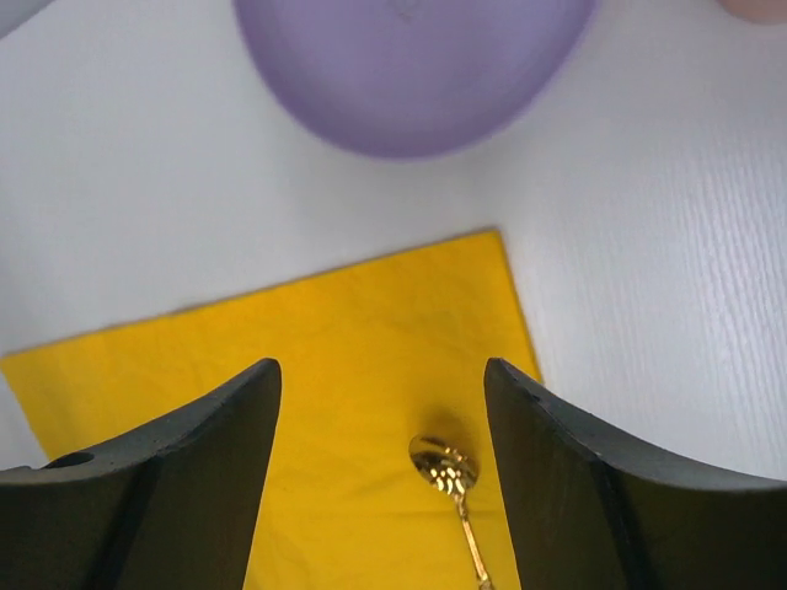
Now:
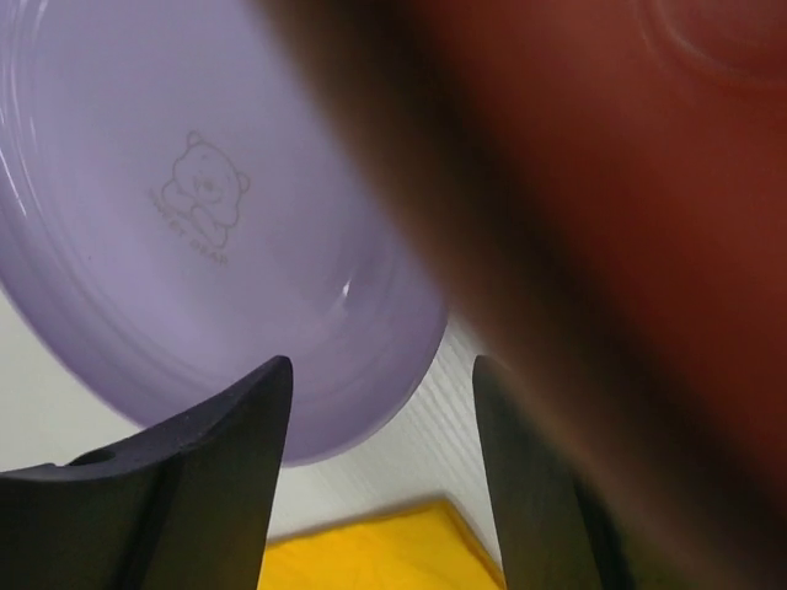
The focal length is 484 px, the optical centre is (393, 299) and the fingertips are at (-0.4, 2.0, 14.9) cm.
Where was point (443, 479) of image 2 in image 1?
[497, 211]
